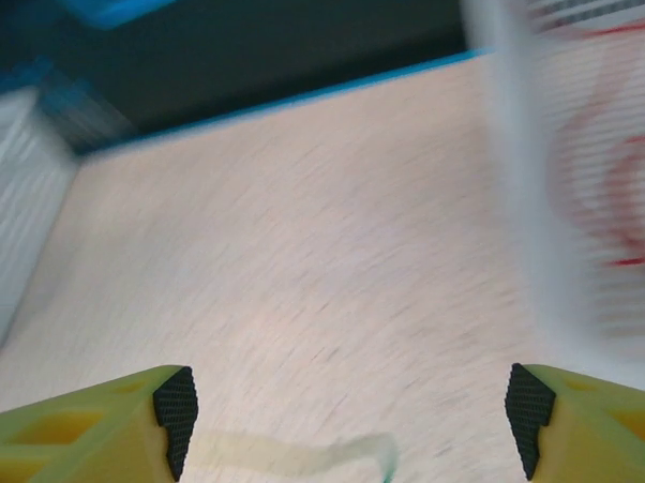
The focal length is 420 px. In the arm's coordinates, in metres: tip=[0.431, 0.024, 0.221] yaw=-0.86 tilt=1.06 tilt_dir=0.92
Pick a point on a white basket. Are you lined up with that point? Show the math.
White basket: at (586, 75)
Going straight down, the gripper lands at: (469, 452)
Error right in the picture ~ 0.141 m
Error up in the picture ~ 0.272 m
Picture right, in the arm's axes = (cos(yaw), sin(yaw)) = (cos(-0.86), sin(-0.86)) = (0.652, -0.758)
Picture up, in the arm's axes = (-sin(yaw), cos(yaw)) = (0.758, 0.652)
Move = error right * picture right + error up * picture up = 0.141 * (0.652, -0.758) + 0.272 * (0.758, 0.652) = (0.298, 0.070) m
Goal = tip + move = (0.431, 0.024) + (0.298, 0.070) = (0.729, 0.094) m
Distance to move = sqrt(0.298**2 + 0.070**2) = 0.306 m
Lined up (within 0.02 m)? 0.306 >= 0.02, so no
